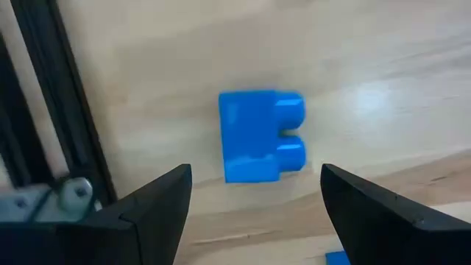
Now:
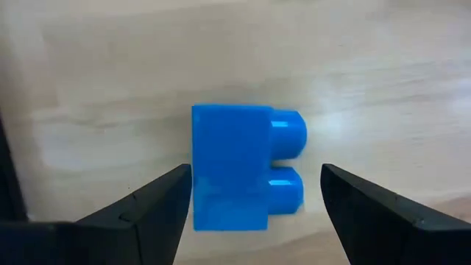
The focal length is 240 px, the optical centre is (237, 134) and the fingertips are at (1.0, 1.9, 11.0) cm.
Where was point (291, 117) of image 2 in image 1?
[291, 97]
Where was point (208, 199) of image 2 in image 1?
[234, 162]
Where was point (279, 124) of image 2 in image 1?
[283, 103]
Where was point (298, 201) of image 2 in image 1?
[302, 161]
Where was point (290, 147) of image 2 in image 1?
[292, 120]
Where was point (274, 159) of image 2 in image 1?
[281, 130]
